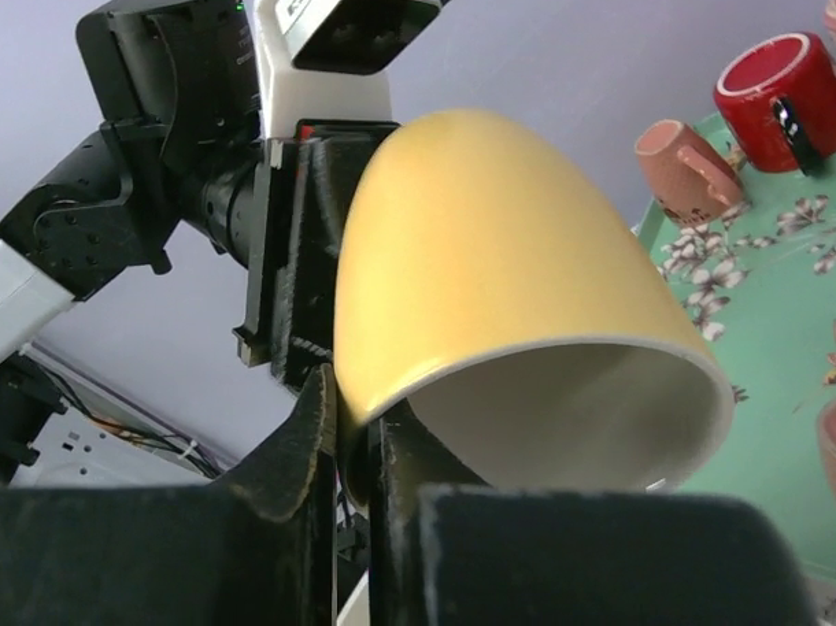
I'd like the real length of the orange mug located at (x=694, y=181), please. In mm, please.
101
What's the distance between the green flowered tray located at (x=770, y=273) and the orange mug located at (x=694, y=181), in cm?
10.4
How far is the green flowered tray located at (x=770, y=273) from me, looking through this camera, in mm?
467
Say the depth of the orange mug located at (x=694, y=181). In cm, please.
51.9
